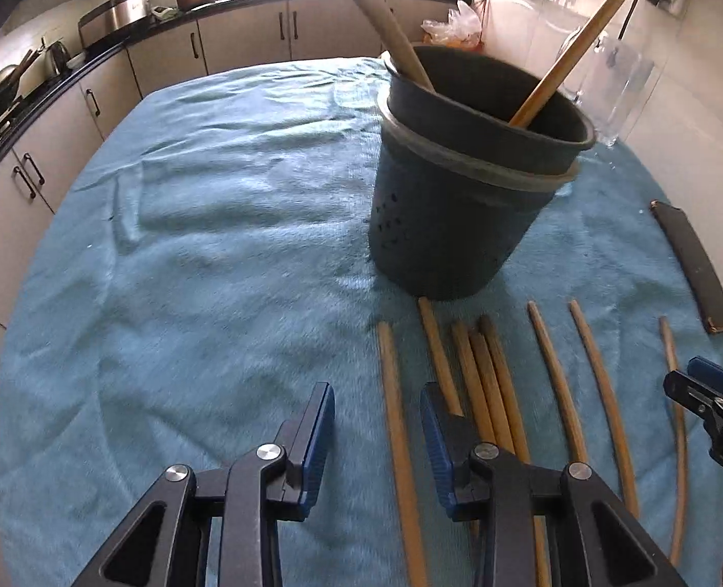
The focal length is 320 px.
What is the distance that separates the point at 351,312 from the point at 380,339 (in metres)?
0.020

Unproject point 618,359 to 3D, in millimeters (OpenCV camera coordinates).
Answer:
(155, 38, 140)

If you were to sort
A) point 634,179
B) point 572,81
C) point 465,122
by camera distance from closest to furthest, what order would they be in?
1. point 465,122
2. point 634,179
3. point 572,81

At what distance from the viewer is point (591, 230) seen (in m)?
0.193

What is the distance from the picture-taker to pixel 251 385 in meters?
0.130

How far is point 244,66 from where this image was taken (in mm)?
1001

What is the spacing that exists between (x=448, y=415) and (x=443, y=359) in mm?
48

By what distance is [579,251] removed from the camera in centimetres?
18.1

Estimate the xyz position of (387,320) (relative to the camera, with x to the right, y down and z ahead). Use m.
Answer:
(0.013, 0.013, 0.149)

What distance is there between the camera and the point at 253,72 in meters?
0.320

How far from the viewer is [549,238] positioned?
184 millimetres

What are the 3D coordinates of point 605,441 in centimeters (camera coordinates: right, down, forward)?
(13.0, 7.8, 11.6)

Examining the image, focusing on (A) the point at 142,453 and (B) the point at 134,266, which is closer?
(A) the point at 142,453

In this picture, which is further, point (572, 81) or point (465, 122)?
point (572, 81)

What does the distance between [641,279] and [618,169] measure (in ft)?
0.593

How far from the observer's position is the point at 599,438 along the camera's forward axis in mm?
117

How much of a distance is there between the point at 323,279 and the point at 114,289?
135 mm

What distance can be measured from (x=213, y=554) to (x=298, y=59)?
1.440 m

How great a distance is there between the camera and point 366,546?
9.6 centimetres

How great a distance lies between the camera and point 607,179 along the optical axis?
0.238 meters

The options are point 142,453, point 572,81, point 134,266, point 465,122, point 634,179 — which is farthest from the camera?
point 572,81

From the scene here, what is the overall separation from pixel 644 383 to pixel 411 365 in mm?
157

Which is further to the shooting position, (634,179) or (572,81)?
(572,81)
